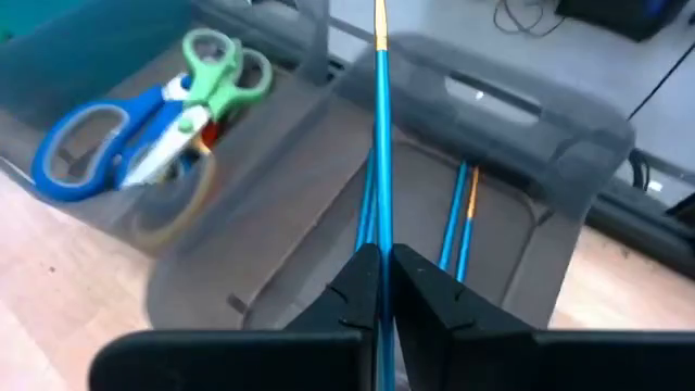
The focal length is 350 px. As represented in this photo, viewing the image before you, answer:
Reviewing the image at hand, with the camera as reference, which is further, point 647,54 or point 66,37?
point 647,54

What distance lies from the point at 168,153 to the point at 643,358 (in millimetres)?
220

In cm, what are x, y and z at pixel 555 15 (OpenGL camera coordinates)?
(106.5, 93.9, -179.7)

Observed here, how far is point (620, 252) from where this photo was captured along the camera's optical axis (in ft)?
0.703

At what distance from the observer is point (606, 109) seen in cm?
16.9

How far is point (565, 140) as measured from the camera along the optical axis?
0.626 ft

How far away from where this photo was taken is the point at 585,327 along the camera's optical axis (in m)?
0.191

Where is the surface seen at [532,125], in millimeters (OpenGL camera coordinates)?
(104, 41, -198)

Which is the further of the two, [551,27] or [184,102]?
[551,27]

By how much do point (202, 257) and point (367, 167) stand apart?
4.87 inches

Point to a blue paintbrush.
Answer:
(379,141)

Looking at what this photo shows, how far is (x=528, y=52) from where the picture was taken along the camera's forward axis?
1647 millimetres

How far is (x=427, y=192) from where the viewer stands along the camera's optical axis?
0.780 ft

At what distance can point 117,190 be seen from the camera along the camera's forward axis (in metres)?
0.180

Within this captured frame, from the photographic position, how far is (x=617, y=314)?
0.638 ft

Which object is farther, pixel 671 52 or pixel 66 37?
pixel 671 52

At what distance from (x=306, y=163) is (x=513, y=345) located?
8.82 inches

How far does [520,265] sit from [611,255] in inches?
2.34
